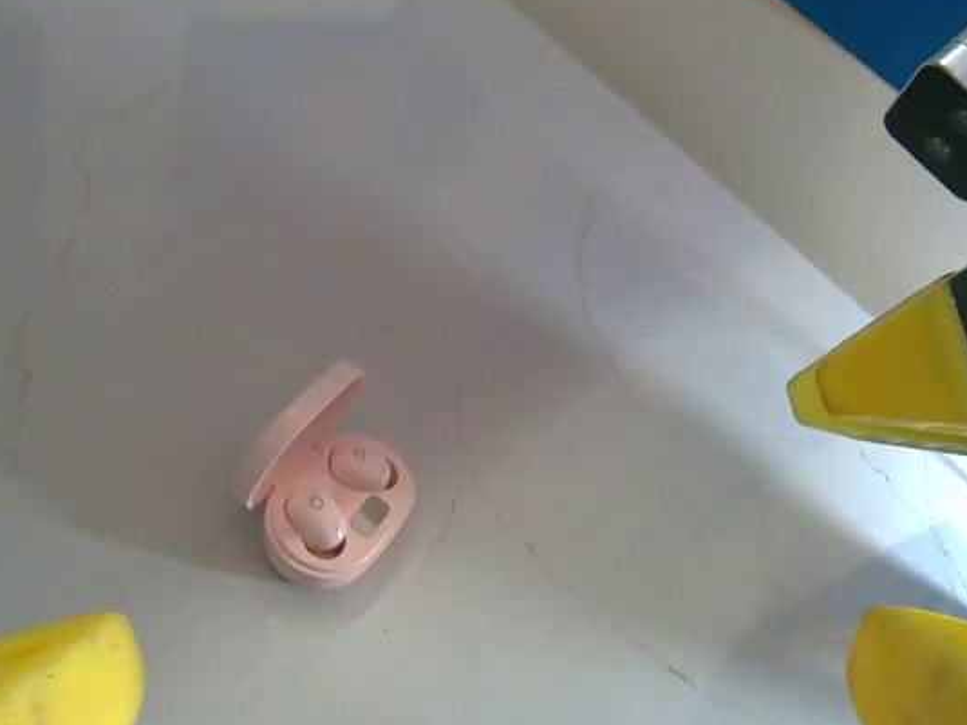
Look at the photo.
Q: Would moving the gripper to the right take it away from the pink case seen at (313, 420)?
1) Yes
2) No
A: 1
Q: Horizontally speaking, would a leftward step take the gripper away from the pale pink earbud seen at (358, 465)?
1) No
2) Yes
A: 1
